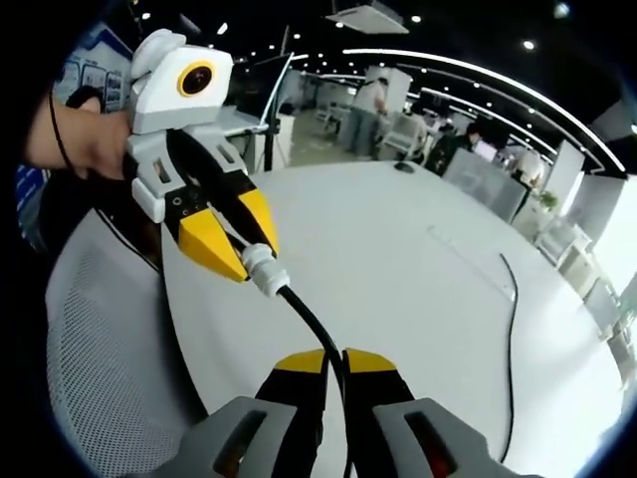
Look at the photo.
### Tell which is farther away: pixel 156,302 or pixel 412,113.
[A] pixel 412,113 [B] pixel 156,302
A

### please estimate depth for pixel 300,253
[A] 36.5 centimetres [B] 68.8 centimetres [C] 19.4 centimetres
A

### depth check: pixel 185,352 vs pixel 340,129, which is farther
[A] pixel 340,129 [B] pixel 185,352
A

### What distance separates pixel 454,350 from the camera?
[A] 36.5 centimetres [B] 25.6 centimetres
B

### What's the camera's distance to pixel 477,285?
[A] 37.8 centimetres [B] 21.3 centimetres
A

